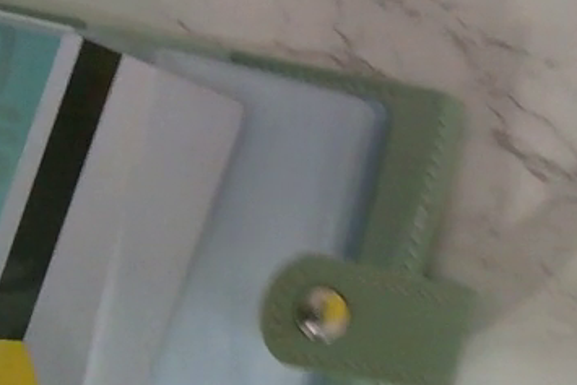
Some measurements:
<question>Width of the green snap strap at pixel (x=340, y=317) please. (Unit: centimetres) Format: JSON</question>
<answer>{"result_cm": 2.1}</answer>
<question>What is the distance between the camera and the green snap strap at pixel (x=340, y=317), in centimetres? Format: JSON</question>
<answer>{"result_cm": 12.1}</answer>
